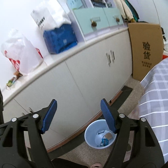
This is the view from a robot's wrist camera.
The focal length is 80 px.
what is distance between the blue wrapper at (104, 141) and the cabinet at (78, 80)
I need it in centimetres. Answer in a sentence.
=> It's about 64.4 cm.
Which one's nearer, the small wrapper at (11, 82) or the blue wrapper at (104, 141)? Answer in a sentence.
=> That would be the small wrapper.
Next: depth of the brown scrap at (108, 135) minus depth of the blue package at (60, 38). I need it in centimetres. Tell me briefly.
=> 15.8 cm.
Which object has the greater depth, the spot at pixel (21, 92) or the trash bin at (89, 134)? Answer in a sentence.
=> The trash bin at (89, 134) is farther.
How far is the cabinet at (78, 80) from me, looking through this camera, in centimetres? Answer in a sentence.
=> It's about 53.7 cm away.
